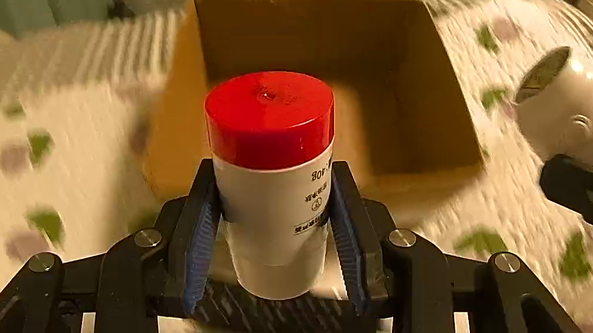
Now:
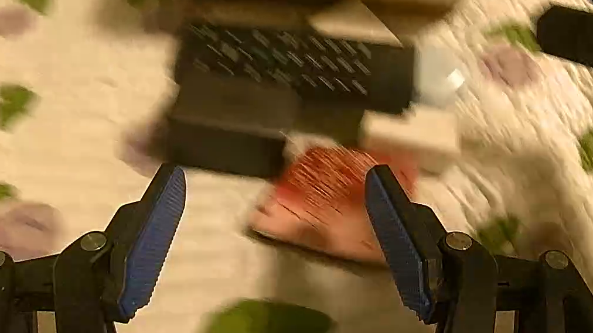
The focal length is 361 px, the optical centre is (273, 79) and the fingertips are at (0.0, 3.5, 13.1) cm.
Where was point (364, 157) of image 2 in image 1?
out of view
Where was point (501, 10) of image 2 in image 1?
[474, 214]
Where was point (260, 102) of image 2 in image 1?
out of view
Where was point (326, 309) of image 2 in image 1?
out of view
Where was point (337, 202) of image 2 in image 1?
out of view
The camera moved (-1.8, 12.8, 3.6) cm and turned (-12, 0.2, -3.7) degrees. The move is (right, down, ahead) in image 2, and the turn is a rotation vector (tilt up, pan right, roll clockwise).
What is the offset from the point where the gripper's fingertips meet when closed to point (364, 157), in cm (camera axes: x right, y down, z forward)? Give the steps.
Same point in image 1: out of view, so can't triangulate
Estimated depth ≈ 16.2 cm
Right of the camera ≈ 4.3 cm
Down from the camera ≈ 3.7 cm
Offset = (right, down, depth) - fingertips = (4.3, 3.7, 16.2) - (0.0, 3.5, 13.1) = (4.3, 0.2, 3.1) cm
If I closed now, would that point be between the fingertips? no
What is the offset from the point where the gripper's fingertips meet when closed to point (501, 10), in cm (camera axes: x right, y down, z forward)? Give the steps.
Same point in image 1: (474, 214)
Lens distortion: too large to triangulate
Estimated depth ≈ 25.1 cm
Right of the camera ≈ 18.9 cm
Down from the camera ≈ -5.6 cm
Offset = (right, down, depth) - fingertips = (18.9, -5.6, 25.1) - (0.0, 3.5, 13.1) = (18.9, -9.1, 12.0) cm
If I closed now, would that point be between the fingertips? no
